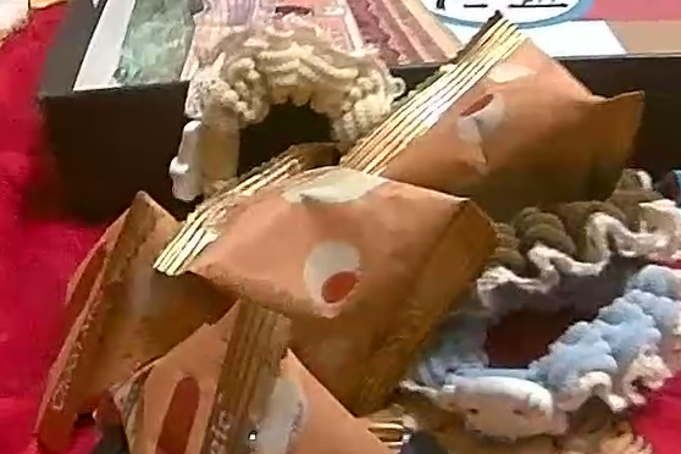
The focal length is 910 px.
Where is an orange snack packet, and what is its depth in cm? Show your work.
Pixel: (366, 258)
Opposite edges: (276, 187), (433, 326)
Size in pixels = √((433 − 276)² + (326 − 187)²) = 210 px
Real size ≈ 4.3 cm
Depth = focal length × real size / size in pixels = 910 × 4.3 / 210 = 18.6 cm
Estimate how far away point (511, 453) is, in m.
0.174
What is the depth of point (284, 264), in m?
0.182
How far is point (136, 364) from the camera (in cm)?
18.4
